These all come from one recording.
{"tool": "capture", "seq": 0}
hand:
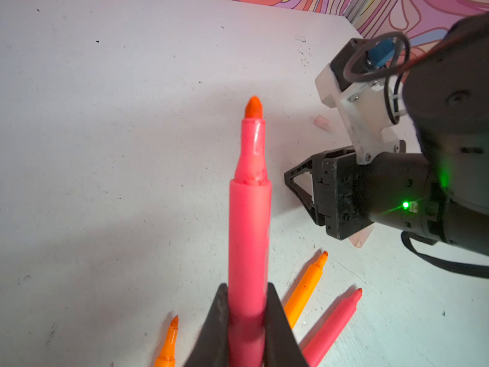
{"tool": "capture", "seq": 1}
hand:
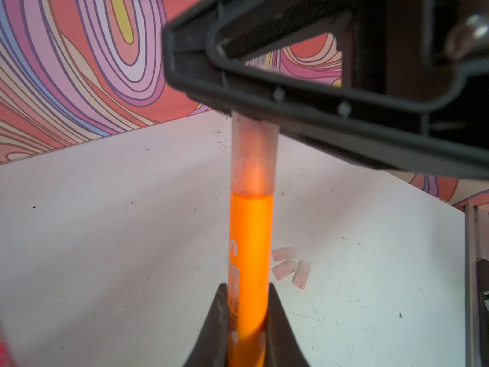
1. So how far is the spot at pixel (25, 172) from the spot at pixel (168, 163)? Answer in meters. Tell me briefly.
approx 0.244 m
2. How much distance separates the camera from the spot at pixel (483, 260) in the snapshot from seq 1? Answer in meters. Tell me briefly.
About 0.369 m.
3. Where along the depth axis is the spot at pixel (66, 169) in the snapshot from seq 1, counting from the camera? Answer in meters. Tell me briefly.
I'd estimate 0.389 m.
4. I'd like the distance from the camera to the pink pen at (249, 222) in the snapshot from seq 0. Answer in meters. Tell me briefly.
The camera is 0.065 m from the pink pen at (249, 222) in the snapshot from seq 0.
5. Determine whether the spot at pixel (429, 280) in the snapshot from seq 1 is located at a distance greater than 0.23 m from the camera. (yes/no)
Yes.
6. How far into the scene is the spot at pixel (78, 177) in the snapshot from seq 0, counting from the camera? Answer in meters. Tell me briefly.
The camera is 0.194 m from the spot at pixel (78, 177) in the snapshot from seq 0.
